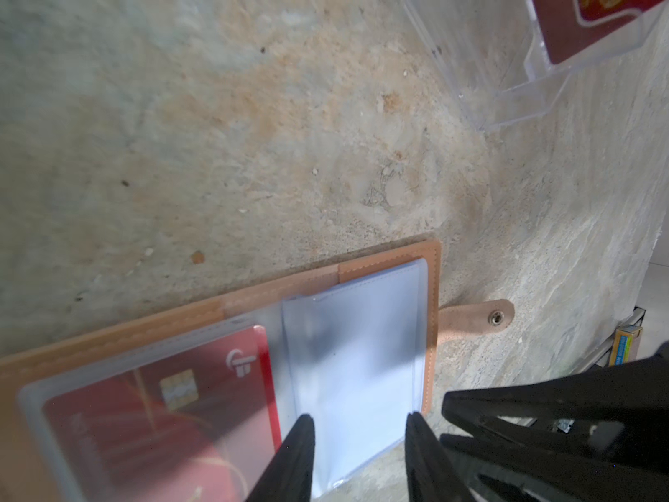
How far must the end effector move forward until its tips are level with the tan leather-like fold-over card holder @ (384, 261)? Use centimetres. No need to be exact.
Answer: 5
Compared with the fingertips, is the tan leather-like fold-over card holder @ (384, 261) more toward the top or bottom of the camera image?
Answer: top
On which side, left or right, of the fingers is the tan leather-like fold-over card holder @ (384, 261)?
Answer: right
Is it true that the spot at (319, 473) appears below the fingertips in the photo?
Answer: yes
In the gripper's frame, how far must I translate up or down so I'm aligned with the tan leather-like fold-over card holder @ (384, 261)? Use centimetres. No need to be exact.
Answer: 3 up
